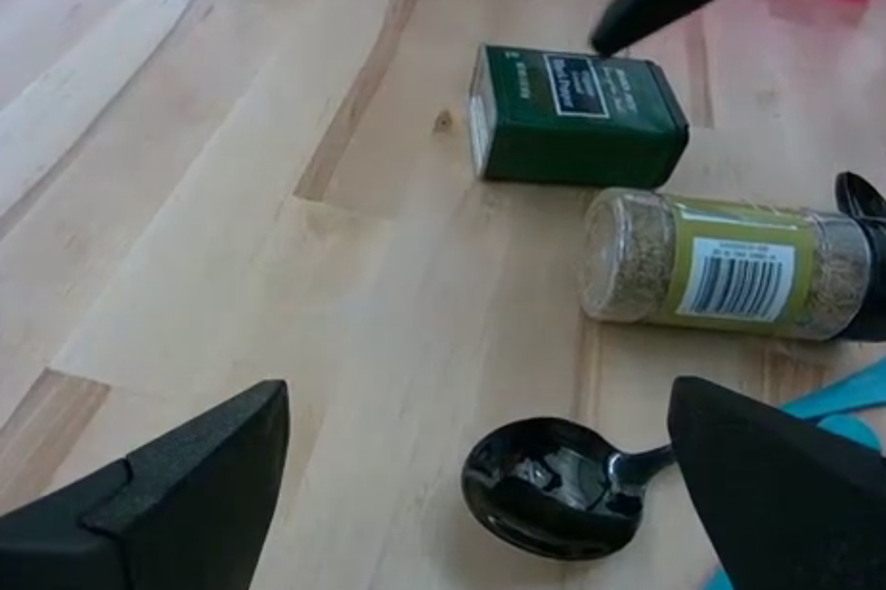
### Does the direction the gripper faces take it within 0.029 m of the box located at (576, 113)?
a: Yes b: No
b

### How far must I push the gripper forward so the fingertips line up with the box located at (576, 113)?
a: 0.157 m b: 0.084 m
a

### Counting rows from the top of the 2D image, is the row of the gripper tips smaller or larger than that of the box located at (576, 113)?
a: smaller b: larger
b

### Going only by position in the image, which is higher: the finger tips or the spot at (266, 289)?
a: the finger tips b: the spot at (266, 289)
b

